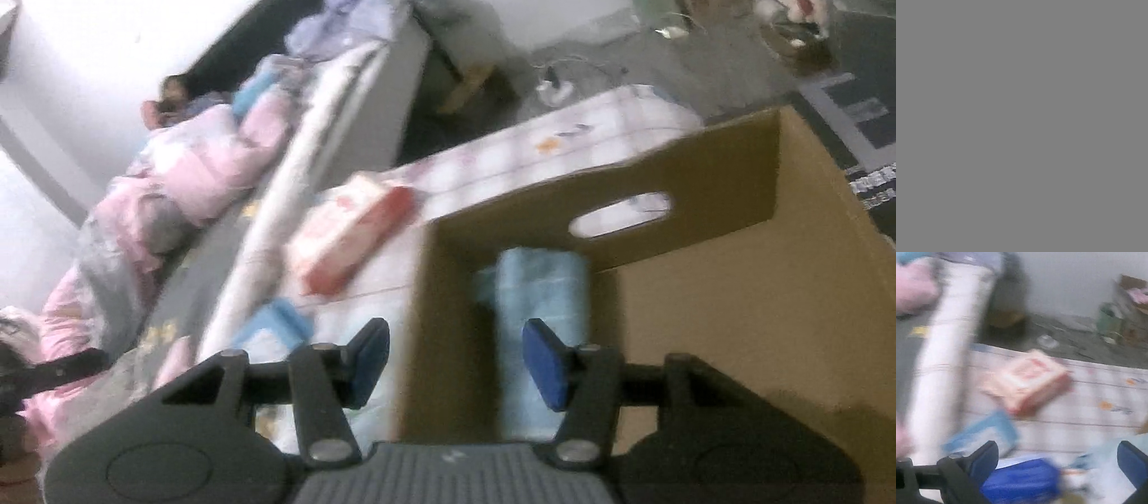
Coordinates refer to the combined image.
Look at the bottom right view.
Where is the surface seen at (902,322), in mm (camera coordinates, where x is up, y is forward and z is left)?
(181, 687, 390)

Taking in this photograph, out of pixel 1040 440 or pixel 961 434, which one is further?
pixel 1040 440

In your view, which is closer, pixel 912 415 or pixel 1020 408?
pixel 912 415

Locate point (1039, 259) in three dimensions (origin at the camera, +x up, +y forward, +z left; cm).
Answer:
(93.3, 170.2, -11.1)

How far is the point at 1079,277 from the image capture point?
1786 millimetres

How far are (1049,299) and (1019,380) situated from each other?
1.58 meters

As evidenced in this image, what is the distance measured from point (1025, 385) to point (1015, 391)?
25 millimetres

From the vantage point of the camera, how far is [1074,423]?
19.57 inches

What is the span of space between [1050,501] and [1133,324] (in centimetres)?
167.9

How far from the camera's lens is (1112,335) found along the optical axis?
5.701ft

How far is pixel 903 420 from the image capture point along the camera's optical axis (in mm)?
381

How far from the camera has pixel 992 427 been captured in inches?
16.10

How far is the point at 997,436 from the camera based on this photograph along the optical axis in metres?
0.41

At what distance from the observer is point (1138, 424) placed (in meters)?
0.51

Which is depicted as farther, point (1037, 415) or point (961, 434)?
point (1037, 415)

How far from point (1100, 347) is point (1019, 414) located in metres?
1.36

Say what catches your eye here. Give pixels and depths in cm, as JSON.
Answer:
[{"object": "checked mattress", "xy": [1087, 388], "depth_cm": 59.0}]

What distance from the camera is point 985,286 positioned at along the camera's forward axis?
1.04 meters
